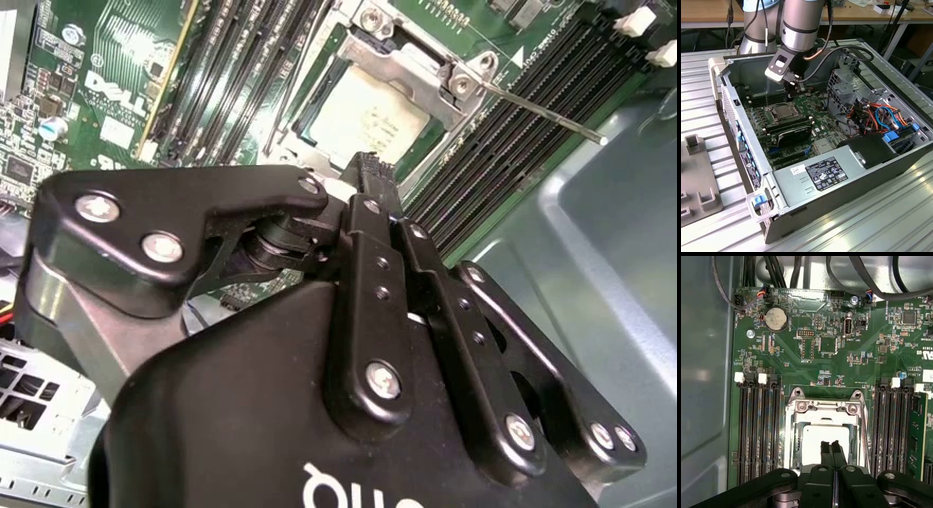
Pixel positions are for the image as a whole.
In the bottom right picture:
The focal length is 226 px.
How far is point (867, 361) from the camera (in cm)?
21.2
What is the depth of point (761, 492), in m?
0.094
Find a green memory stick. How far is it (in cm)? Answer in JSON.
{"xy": [917, 433], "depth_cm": 19.1}
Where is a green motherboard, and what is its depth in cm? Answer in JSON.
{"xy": [826, 337], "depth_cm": 21.2}
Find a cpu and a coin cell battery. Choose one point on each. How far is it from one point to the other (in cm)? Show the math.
Cpu: pixel (814, 440), depth ≈ 20.5 cm
Coin cell battery: pixel (775, 319), depth ≈ 20.5 cm
Offset in the image plane ≈ 11.6 cm
Depth offset = 20.5 − 20.5 = 0.0 cm
Total distance = √(offset in the image plane² + depth offset²) = √(11.6² + 0.0²) = 11.6 cm
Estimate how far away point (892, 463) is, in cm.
21.2
